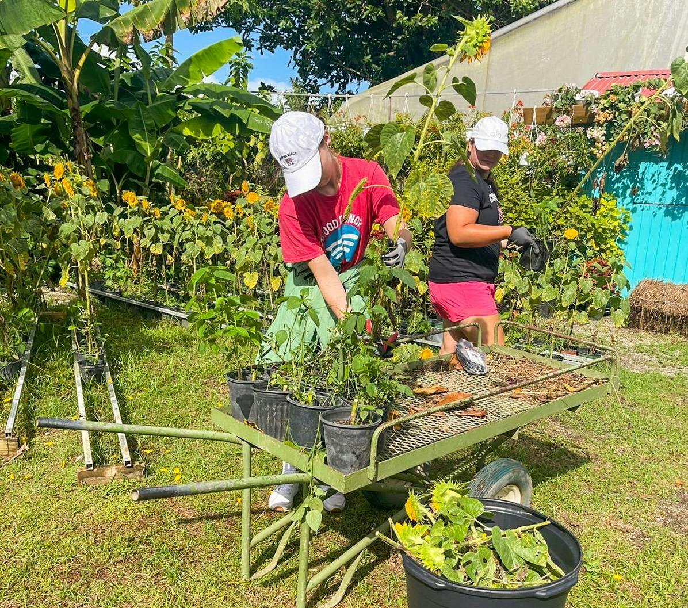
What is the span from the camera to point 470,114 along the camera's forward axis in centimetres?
983

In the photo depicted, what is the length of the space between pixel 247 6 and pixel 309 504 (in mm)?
18597

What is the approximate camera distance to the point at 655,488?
11.9 ft

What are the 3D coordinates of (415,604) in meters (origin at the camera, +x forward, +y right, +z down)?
(1.92, 0.22, 0.93)

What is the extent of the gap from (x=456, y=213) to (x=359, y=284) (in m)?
1.31

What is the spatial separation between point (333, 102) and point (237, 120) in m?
8.31

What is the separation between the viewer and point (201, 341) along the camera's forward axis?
8.17 feet

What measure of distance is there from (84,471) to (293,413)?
65.8 inches

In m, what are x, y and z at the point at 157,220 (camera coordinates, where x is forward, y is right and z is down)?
(6.48, -1.95, -0.87)

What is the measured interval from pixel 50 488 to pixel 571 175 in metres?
6.91

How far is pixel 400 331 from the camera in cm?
576

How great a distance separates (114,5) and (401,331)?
5521 mm

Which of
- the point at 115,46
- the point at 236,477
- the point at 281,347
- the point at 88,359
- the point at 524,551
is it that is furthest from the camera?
the point at 115,46

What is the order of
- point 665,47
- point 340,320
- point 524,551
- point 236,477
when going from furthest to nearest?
point 665,47 → point 236,477 → point 340,320 → point 524,551

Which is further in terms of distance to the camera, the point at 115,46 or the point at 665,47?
the point at 665,47

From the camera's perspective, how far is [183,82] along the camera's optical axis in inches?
320

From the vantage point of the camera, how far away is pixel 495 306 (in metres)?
3.62

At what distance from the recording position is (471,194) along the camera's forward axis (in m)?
3.38

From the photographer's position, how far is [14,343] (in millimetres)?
4402

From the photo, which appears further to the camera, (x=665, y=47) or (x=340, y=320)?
(x=665, y=47)

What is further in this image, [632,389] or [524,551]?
[632,389]

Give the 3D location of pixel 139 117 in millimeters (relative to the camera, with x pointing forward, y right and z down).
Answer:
(7445, -2449, -2239)

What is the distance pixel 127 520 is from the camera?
119 inches
